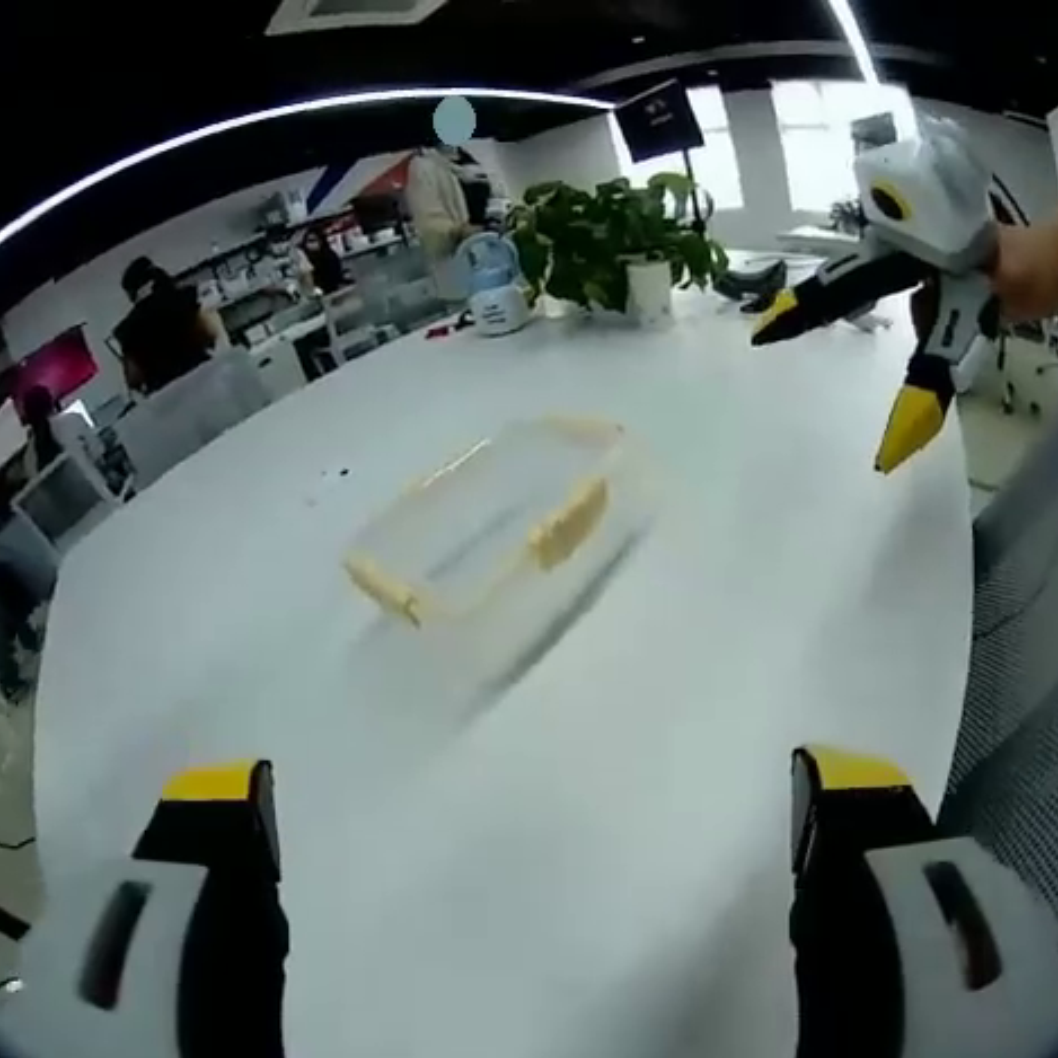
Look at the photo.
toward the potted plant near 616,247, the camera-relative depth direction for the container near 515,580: farther
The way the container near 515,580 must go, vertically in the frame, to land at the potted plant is up.
